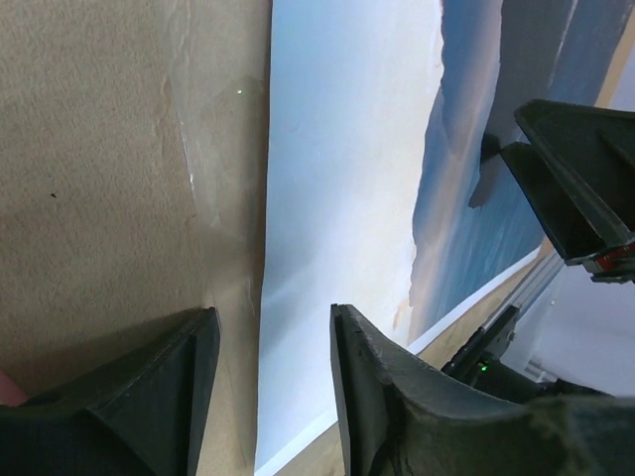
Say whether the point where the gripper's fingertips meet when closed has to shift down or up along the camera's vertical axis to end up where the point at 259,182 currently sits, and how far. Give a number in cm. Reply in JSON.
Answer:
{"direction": "up", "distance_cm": 4.5}

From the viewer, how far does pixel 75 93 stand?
0.304 feet

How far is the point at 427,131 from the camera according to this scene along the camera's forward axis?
0.661ft

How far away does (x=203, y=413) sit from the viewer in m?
0.122

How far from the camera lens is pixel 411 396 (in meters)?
0.071

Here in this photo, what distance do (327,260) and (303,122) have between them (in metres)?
0.064

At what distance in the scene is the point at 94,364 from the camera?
4.83 inches

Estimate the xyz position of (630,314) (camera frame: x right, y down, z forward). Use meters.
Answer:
(0.431, 0.106, 0.603)

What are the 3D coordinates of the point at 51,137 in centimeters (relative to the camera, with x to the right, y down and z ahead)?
(-6.0, -2.3, 9.2)

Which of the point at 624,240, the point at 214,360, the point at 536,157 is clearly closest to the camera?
the point at 214,360

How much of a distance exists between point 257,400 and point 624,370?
0.669 m

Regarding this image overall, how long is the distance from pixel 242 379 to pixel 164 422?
95 millimetres

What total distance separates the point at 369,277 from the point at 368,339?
11.0cm

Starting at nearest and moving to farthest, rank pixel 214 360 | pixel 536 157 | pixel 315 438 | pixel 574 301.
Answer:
pixel 214 360, pixel 315 438, pixel 536 157, pixel 574 301

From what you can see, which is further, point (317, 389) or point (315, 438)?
point (315, 438)

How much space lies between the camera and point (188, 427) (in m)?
0.104

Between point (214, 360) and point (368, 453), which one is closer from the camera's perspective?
point (368, 453)

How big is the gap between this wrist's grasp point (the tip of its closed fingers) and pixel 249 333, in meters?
0.027

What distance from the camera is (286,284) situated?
171 millimetres

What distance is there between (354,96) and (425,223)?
4.05 inches

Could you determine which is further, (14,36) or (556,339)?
(556,339)

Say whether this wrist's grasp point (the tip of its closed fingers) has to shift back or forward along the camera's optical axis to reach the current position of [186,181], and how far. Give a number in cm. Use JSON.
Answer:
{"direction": "back", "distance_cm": 2.5}

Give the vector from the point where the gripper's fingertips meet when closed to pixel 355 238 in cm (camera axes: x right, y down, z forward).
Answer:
(3.2, -2.6, 4.5)

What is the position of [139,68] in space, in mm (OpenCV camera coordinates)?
(-43, -41, 101)

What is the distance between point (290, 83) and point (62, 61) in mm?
65

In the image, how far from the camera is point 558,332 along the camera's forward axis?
69.2cm

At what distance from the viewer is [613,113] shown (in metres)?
0.200
